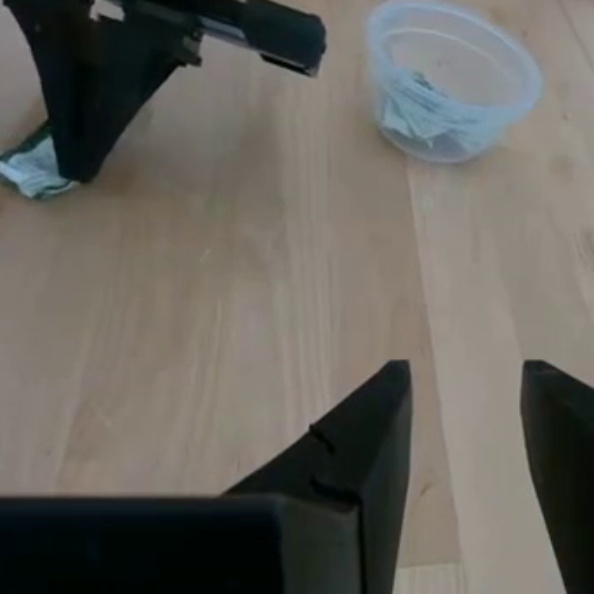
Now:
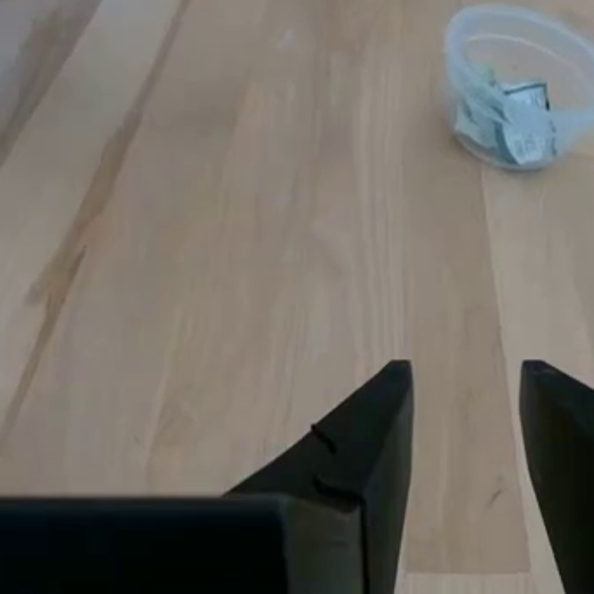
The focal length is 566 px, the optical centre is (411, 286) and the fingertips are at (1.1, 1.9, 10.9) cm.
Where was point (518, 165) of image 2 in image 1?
[445, 159]
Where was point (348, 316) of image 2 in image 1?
[273, 315]
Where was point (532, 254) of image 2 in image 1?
[459, 246]
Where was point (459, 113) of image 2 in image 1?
[385, 109]
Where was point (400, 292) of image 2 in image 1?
[326, 289]
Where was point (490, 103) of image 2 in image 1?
[416, 98]
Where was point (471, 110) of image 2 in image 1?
[398, 105]
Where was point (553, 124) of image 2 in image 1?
[478, 118]
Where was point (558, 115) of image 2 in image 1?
[483, 110]
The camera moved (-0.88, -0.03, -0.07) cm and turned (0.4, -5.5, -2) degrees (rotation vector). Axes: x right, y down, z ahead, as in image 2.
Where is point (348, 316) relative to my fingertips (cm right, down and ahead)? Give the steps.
In image 1: (273, 315)
Lens distortion: small
Corrected for the turn = (273, 315) rotated by (-0.4, 5.5, 2) degrees = (328, 315)
Disparity in x = 328 - 348 = -20 px
Pixels from centre = 328 - 411 = -83 px
Depth = (focal length · move right - pixels from centre · move ahead) / disparity = (566 · (-0.88) - (-83) · (-0.07)) / (-20) = (-498.08 - 5.81) / (-20) = -503.89 / (-20) = 25.2 cm
Right of the camera = (x - centre x) · depth / focal length = (348 - 411) · 25.2 / 566 = -2.8 cm
Down from the camera = (y - centre y) · depth / focal length = (316 - 286) · 25.2 / 566 = 1.3 cm
From the fingertips = (right, down, depth) - fingertips = (-2.8, 1.3, 25.2) - (1.1, 1.9, 10.9) = (-3.9, -0.6, 14.3) cm
Would closing now pinch that exact spot? no
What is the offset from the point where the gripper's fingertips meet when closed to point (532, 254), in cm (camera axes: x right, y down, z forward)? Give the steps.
In image 1: (459, 246)
Lens distortion: small
Corrected for the turn = (459, 246) rotated by (-0.4, 5.5, 2) degrees = (516, 252)
Disparity in x = 516 - 532 = -16 px
Pixels from centre = 516 - 411 = 105 px
Depth = (focal length · move right - pixels from centre · move ahead) / disparity = (566 · (-0.88) - 105 · (-0.07)) / (-16) = (-498.08 - (-7.35)) / (-16) = -490.73 / (-16) = 30.7 cm
Right of the camera = (x - centre x) · depth / focal length = (532 - 411) · 30.7 / 566 = 6.6 cm
Down from the camera = (y - centre y) · depth / focal length = (254 - 286) · 30.7 / 566 = -1.7 cm
From the fingertips = (right, down, depth) - fingertips = (6.6, -1.7, 30.7) - (1.1, 1.9, 10.9) = (5.5, -3.6, 19.8) cm
Would closing now pinch that exact spot? no
